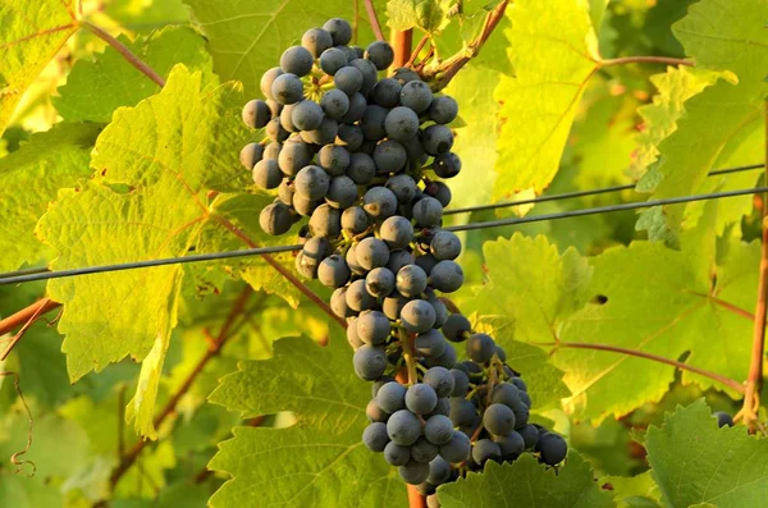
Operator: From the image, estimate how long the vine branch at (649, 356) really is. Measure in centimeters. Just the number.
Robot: 9.6
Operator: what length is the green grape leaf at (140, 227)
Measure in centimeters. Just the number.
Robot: 12.4
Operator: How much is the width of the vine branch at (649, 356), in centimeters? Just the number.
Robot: 0.3
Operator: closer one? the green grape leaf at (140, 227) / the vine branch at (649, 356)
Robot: green grape leaf
